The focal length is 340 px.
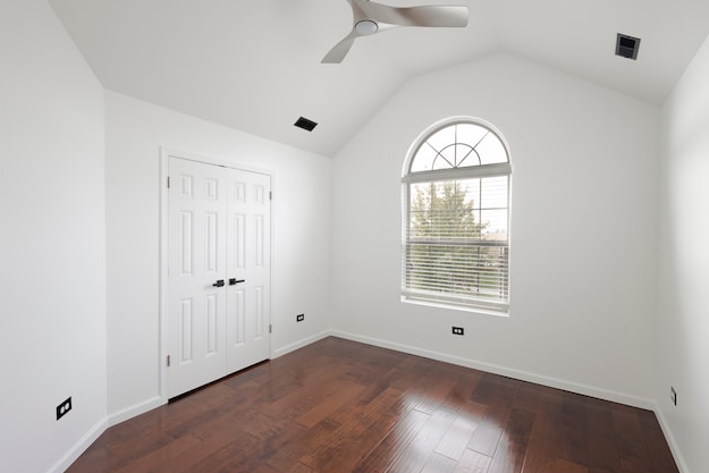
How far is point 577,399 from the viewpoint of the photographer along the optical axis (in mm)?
3020

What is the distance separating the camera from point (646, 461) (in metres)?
2.23

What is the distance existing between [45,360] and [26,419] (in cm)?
30

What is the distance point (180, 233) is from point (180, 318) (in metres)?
0.76

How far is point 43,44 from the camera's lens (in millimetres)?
1913

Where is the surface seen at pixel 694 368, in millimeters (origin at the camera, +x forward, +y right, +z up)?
(1966, 1957, -757)

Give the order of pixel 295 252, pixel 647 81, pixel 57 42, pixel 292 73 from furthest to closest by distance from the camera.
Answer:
pixel 295 252 → pixel 292 73 → pixel 647 81 → pixel 57 42

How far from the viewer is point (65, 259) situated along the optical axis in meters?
2.08

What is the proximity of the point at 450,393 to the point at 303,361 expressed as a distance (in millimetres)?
1651

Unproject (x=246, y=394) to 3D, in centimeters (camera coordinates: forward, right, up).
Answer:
(308, -98, -144)

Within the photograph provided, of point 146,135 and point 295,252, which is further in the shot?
point 295,252

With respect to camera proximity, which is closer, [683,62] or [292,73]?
[683,62]

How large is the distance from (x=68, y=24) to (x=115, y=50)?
0.27 m

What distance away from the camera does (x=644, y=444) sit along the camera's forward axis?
2.40 meters

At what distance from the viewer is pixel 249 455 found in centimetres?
224

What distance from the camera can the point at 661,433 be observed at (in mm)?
2520

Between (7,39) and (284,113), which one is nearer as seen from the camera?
(7,39)

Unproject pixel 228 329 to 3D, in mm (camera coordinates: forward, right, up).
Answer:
(3436, -1279, -945)

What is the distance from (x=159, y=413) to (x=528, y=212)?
12.3 feet

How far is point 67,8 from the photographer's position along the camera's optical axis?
2.02 meters

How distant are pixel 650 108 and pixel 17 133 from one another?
14.4 ft

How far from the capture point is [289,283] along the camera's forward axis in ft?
13.8

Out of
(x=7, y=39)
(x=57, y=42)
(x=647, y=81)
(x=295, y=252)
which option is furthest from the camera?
(x=295, y=252)
